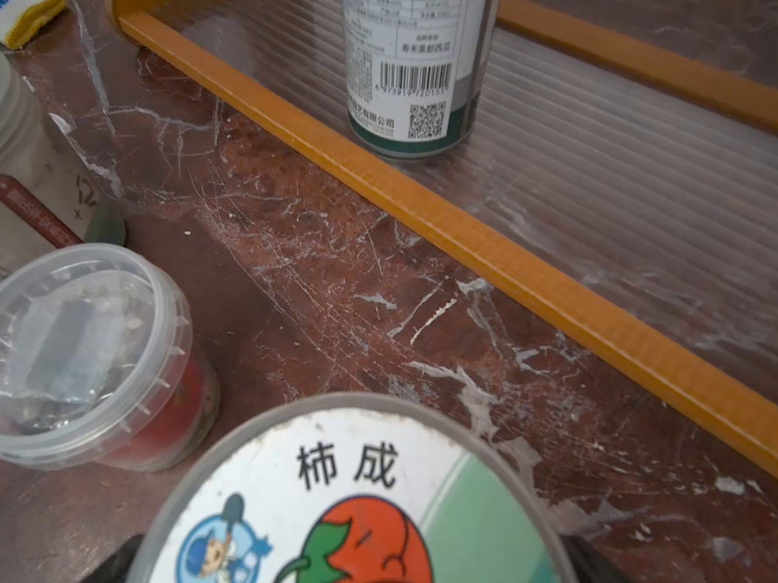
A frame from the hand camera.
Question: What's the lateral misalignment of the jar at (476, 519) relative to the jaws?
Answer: 2.2 cm right

